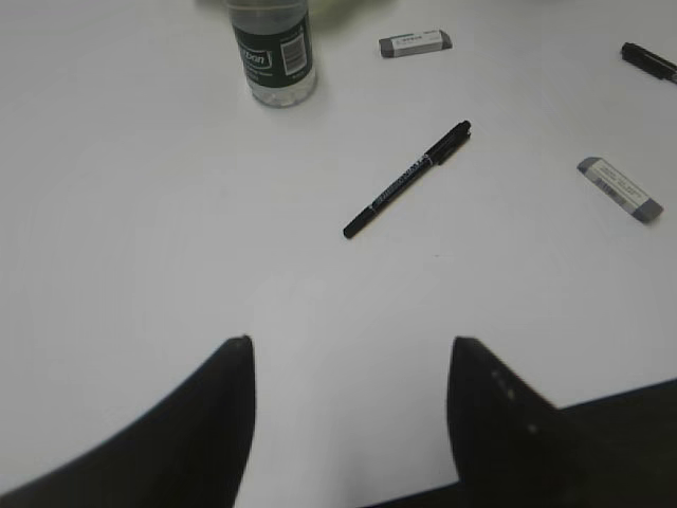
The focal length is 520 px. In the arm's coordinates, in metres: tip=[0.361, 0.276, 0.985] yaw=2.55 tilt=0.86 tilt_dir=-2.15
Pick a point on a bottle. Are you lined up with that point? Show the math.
Bottle: pixel (272, 54)
Going straight down, the gripper lands at: (349, 466)
Gap right in the image: about -0.056 m
Gap up in the image: about 0.275 m
Image right, in the arm's axes = (cos(yaw), sin(yaw)) = (cos(2.55), sin(2.55)) = (-0.830, 0.558)
Image up, in the arm's axes = (-sin(yaw), cos(yaw)) = (-0.558, -0.830)
Move = gap right * image right + gap up * image up = -0.056 * (-0.830, 0.558) + 0.275 * (-0.558, -0.830) = (-0.107, -0.259) m
Goal = tip + move = (0.361, 0.276) + (-0.107, -0.259) = (0.254, 0.017) m
Length of the move = sqrt((-0.107)^2 + (-0.259)^2) = 0.280 m
Lined up (within 0.02 m)? 0.280 >= 0.02, so no
